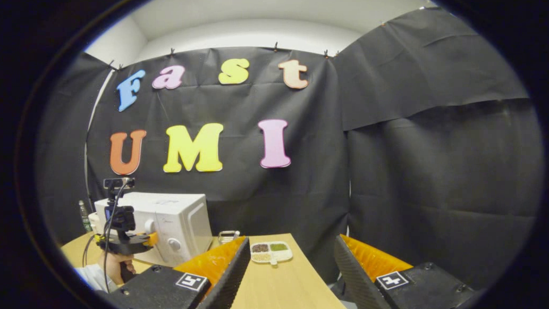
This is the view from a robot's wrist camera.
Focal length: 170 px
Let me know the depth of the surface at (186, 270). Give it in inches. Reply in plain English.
From the viewpoint of this photo, the surface at (186, 270) is 3 inches away.
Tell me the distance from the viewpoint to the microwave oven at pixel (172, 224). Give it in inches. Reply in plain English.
The camera sees the microwave oven at pixel (172, 224) at a depth of 15 inches.
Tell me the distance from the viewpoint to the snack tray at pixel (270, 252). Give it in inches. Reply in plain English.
The distance from the camera to the snack tray at pixel (270, 252) comes out to 23 inches.
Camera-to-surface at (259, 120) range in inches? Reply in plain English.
The depth of the surface at (259, 120) is 38 inches.
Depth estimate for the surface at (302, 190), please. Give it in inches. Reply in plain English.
The surface at (302, 190) appears at a camera distance of 37 inches.
